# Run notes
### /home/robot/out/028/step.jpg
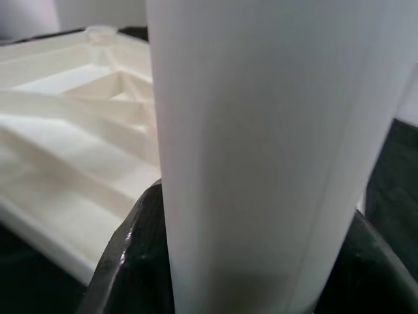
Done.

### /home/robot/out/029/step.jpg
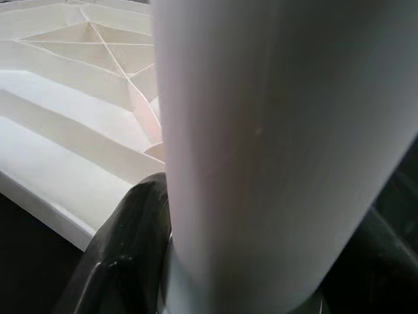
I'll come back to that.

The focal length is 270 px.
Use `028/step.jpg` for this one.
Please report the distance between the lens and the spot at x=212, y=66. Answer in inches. 1.8 inches
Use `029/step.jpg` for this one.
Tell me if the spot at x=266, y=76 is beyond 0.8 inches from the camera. yes
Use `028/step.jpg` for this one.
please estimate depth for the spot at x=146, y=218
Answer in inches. 2.5 inches
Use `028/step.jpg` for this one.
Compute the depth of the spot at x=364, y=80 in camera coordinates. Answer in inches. 1.8 inches
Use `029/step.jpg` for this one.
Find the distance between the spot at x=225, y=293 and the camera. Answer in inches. 2.3 inches
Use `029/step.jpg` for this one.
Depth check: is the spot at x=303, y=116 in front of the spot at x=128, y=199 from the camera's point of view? yes
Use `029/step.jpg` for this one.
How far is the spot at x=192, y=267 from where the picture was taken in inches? 2.4 inches
